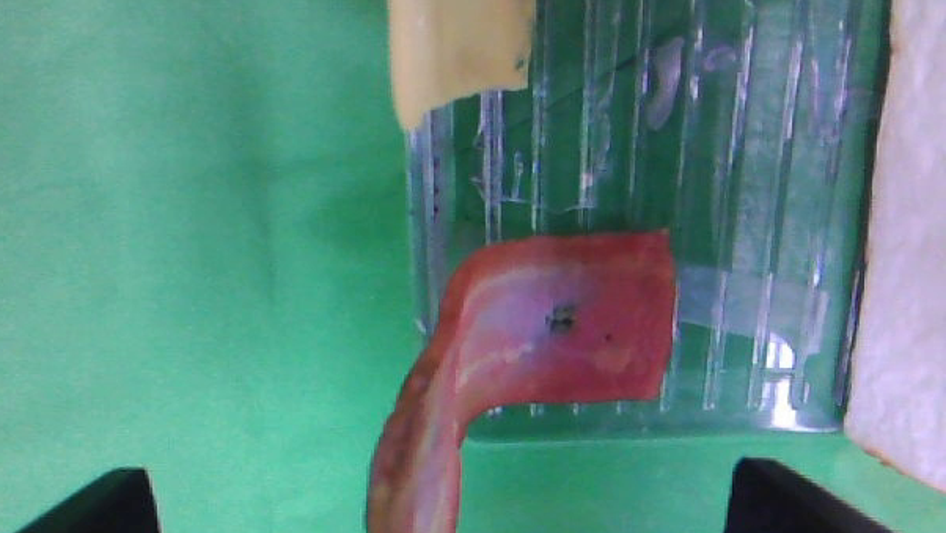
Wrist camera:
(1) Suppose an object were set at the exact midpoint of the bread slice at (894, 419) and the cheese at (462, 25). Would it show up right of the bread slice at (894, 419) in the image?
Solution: No.
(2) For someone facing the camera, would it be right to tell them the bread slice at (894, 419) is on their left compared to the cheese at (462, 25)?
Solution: Yes.
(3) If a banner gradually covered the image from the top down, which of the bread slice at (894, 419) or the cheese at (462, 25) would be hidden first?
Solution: The cheese.
